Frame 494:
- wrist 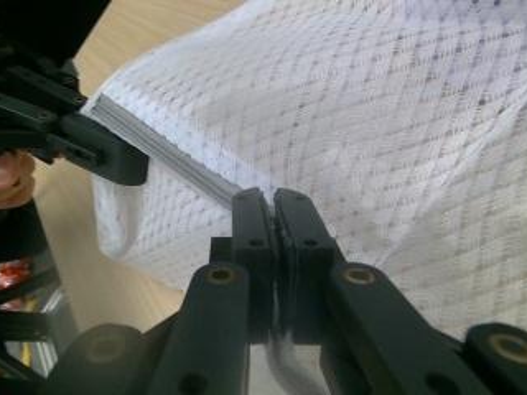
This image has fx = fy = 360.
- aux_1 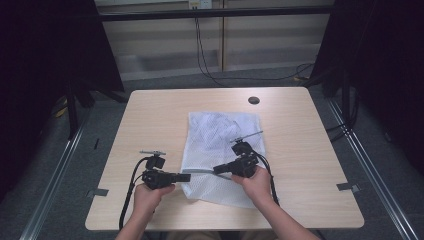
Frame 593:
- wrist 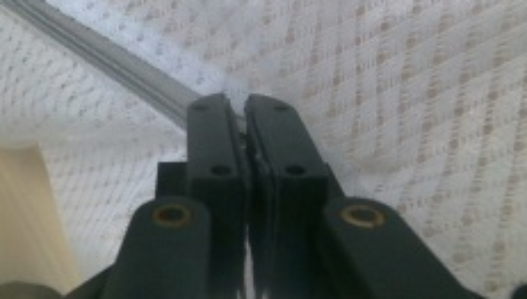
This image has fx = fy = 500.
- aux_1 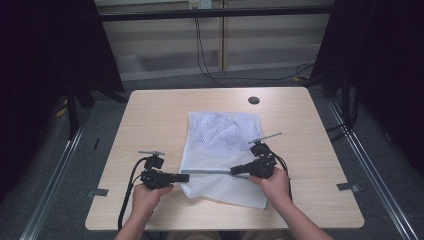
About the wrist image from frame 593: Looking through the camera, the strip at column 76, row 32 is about 13.1 cm away.
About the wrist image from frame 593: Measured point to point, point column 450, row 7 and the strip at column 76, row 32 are 9.9 cm apart.
